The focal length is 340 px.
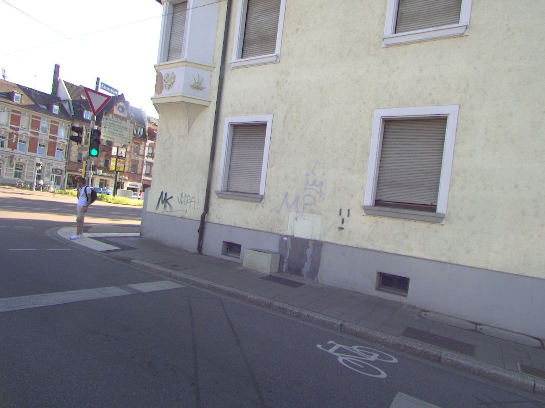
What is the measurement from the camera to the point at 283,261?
766 centimetres

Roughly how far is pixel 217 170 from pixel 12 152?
54.2 m

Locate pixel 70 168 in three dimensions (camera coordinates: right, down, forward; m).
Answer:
(-33.05, -5.57, 56.27)

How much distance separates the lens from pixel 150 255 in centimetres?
830

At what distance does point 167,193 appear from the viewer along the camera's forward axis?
32.7 ft

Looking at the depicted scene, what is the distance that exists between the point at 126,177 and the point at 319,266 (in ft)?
209

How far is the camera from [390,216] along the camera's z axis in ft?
21.1

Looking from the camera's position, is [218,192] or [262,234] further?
[218,192]

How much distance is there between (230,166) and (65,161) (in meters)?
56.8

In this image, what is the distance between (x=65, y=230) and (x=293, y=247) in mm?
8049

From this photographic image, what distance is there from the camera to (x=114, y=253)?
27.0ft

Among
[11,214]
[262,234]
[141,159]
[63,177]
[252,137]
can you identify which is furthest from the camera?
[141,159]

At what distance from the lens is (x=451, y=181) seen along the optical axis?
5955mm

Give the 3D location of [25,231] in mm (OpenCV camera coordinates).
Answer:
(-7203, 772, 10052)

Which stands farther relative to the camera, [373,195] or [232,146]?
[232,146]

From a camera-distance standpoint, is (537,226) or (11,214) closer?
(537,226)

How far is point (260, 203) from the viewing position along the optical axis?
26.9 ft

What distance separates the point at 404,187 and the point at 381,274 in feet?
5.67

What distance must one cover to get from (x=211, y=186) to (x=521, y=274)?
22.9ft

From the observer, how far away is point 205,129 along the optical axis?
370 inches

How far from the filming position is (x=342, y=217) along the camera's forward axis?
7.03 meters

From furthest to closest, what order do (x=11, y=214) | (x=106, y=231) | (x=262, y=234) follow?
1. (x=11, y=214)
2. (x=106, y=231)
3. (x=262, y=234)

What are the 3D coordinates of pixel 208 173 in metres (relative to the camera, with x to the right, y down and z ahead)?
(-1.74, -0.80, 9.24)
